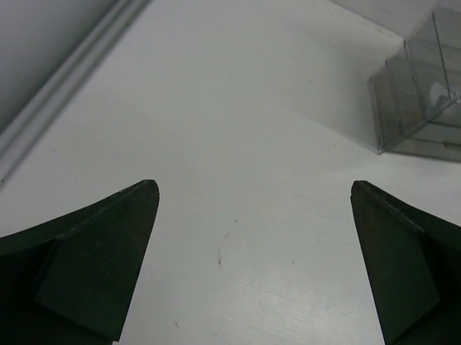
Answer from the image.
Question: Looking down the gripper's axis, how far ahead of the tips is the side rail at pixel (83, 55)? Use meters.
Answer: Still 0.324 m.

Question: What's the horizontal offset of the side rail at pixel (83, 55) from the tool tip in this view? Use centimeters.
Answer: Looks like 26.4 cm to the left.

